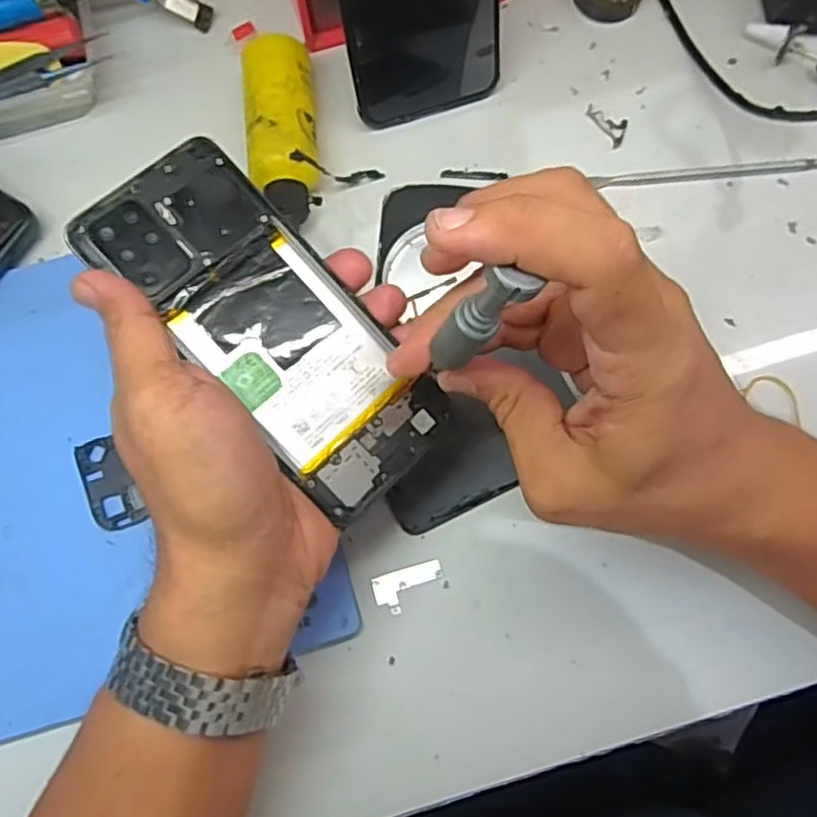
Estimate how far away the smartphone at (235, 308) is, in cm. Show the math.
Edges: (124, 182), (403, 476)
Physical span across the line of sight ≈ 16.3 cm
Span in the image = sqrt((403 - 124)^2 + (476 - 182)^2) = 405 px
Focal length ≈ 700 px
Depth = focal length * physical span / span in the image = 700 * 16.3 / 405 = 28.2 cm
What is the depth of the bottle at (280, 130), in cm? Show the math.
Edges: (280, 33), (292, 225)
Physical span across the line of sight ≈ 10.0 cm
Span in the image = sqrt((292 - 280)^2 + (225 - 33)^2) = 192 px
Depth = focal length * physical span / span in the image = 700 * 10.0 / 192 = 36.5 cm
